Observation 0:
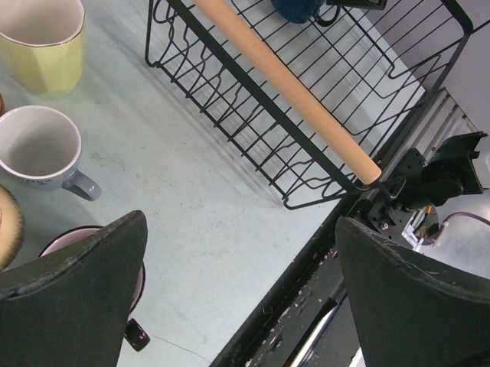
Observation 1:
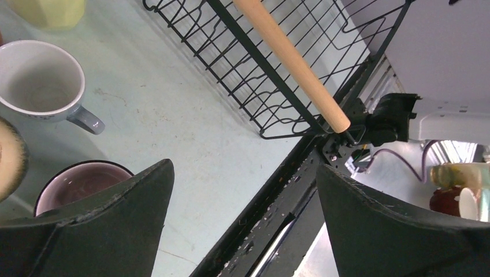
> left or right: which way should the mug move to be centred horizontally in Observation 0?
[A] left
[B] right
B
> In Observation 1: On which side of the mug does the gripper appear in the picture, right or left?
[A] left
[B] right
B
